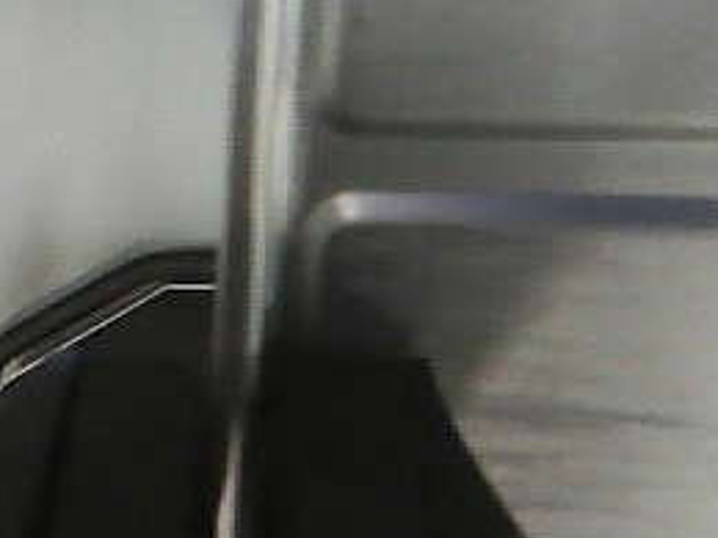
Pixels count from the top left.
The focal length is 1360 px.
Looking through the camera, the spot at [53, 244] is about one hundred centimetres away.
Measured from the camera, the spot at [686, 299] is fourteen centimetres away.
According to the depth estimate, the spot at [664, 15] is thirteen centimetres from the camera.
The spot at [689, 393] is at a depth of fourteen centimetres.
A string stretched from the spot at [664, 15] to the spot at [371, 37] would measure three centimetres.
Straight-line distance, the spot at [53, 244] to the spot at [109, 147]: nine centimetres.
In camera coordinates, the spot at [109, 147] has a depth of ninety-eight centimetres.
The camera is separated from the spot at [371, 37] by twelve centimetres.
